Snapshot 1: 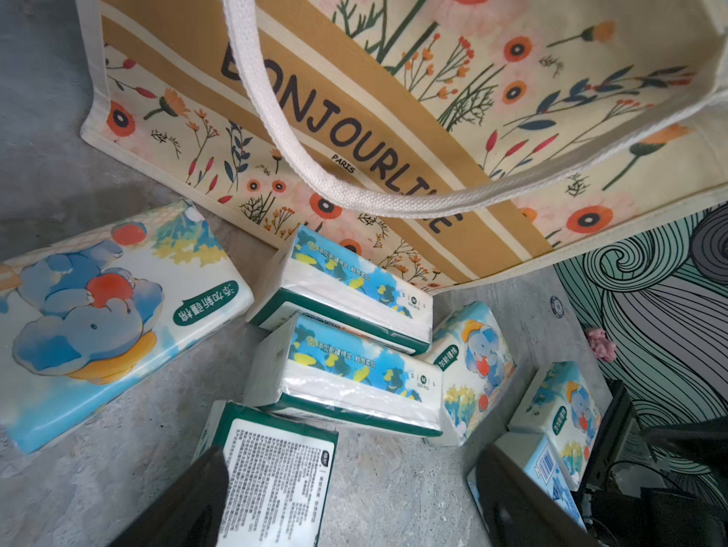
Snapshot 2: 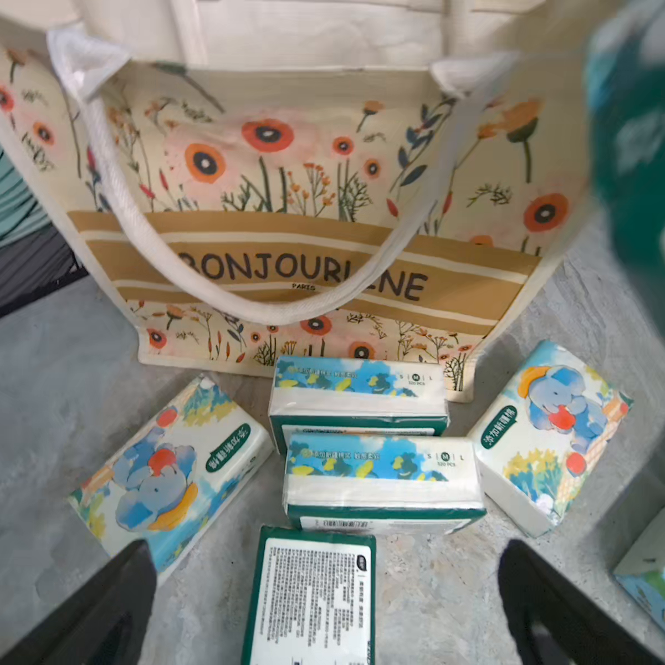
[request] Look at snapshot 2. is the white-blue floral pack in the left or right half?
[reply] left
